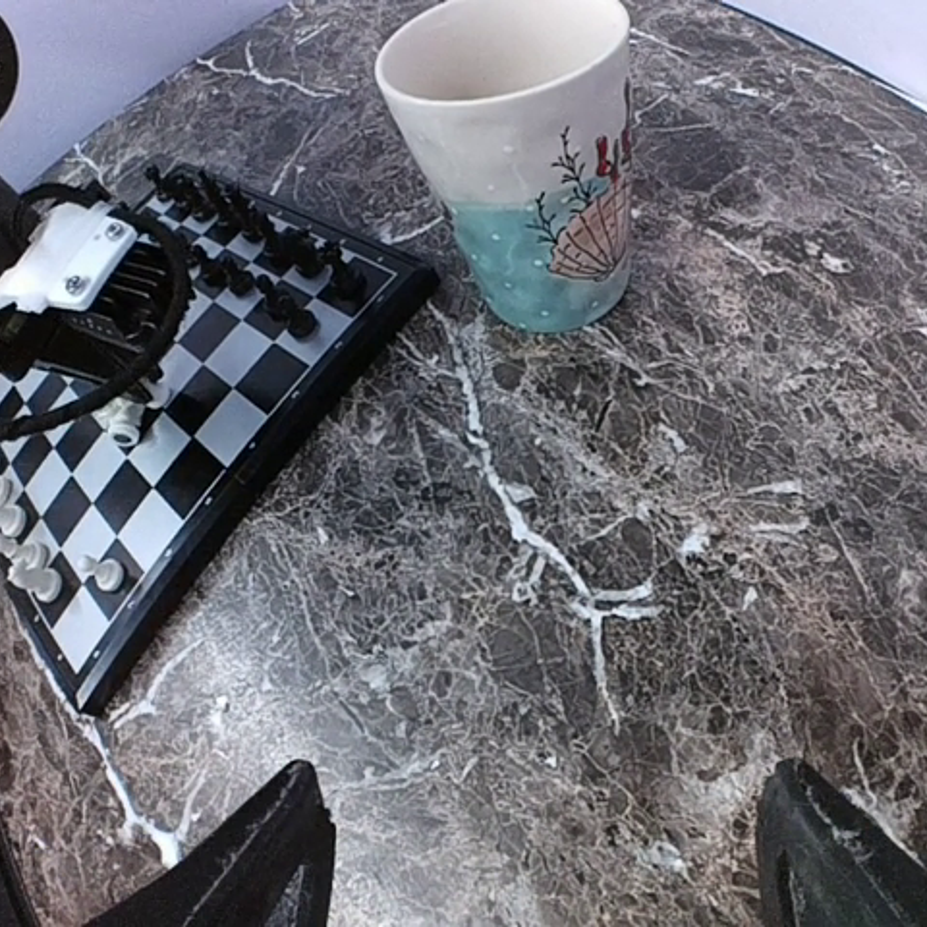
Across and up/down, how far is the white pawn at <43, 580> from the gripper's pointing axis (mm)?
left 253 mm, down 80 mm

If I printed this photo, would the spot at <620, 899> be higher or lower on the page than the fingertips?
lower

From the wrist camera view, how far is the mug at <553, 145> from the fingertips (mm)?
192 mm

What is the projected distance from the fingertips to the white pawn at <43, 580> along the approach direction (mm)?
152 mm

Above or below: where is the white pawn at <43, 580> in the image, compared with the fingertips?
above

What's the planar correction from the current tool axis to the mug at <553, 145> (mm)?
right 3 mm, up 95 mm

